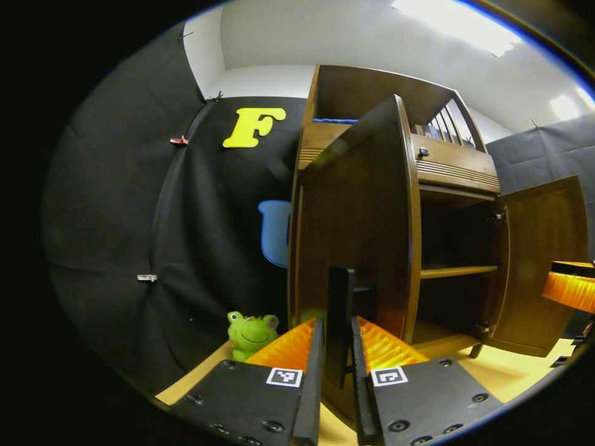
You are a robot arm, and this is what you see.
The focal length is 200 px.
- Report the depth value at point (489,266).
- 0.330 metres
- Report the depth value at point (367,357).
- 0.070 metres
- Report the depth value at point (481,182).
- 0.343 metres
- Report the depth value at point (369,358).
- 0.068 metres
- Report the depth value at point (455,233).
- 0.552 metres
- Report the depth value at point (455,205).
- 0.494 metres
